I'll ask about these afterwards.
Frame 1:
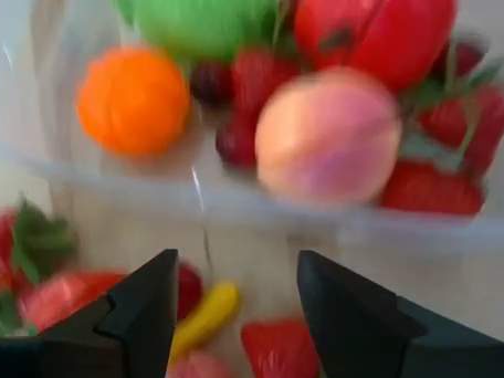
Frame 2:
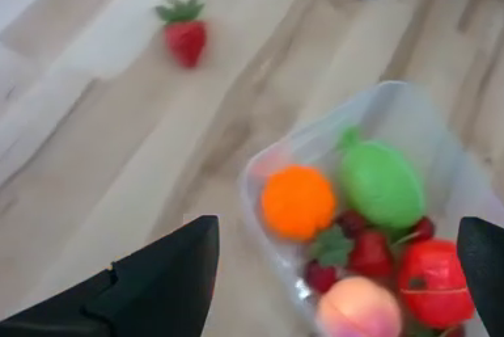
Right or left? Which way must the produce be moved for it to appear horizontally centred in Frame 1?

right

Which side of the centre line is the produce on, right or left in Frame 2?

right

